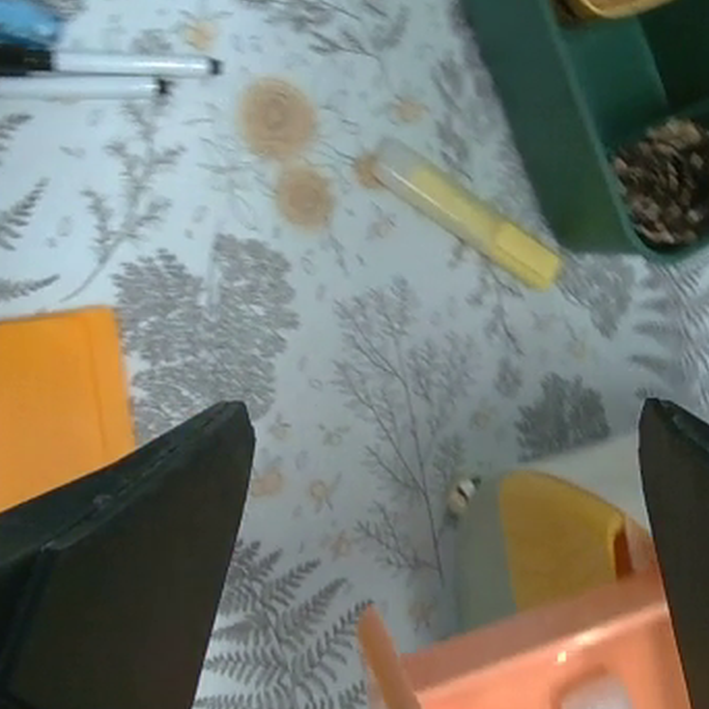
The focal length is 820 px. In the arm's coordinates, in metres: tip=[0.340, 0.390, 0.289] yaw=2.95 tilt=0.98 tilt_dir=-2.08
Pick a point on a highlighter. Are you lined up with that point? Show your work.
Highlighter: pixel (461, 216)
Where the gripper would land if lowered straight down: (216, 372)
Error right in the picture ≈ 0.121 m
Error up in the picture ≈ 0.081 m
Picture right, in the arm's axes = (cos(yaw), sin(yaw)) = (cos(2.95), sin(2.95)) = (-0.982, 0.190)
Picture up, in the arm's axes = (-sin(yaw), cos(yaw)) = (-0.190, -0.982)
Move = error right · picture right + error up · picture up = 0.121 · (-0.982, 0.190) + 0.081 · (-0.190, -0.982) = (-0.134, -0.057) m
Target = tip + move = (0.340, 0.390) + (-0.134, -0.057) = (0.206, 0.333) m
Distance to move = √((-0.134)² + (-0.057)²) = 0.146 m
Lined up (within 0.02 m)? 0.146 ≥ 0.02, so no
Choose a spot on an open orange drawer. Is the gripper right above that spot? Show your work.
Open orange drawer: pixel (554, 699)
Where the gripper would land if lowered straight down: (216, 372)
Error right in the picture ≈ 0.079 m
Error up in the picture ≈ -0.100 m
Picture right, in the arm's axes = (cos(yaw), sin(yaw)) = (cos(2.95), sin(2.95)) = (-0.982, 0.190)
Picture up, in the arm's axes = (-sin(yaw), cos(yaw)) = (-0.190, -0.982)
Move = error right · picture right + error up · picture up = 0.079 · (-0.982, 0.190) + (-0.100) · (-0.190, -0.982) = (-0.059, 0.113) m
Target = tip + move = (0.340, 0.390) + (-0.059, 0.113) = (0.281, 0.503) m
Distance to move = √((-0.059)² + 0.113²) = 0.127 m
Lined up (within 0.02 m)? 0.127 ≥ 0.02, so no
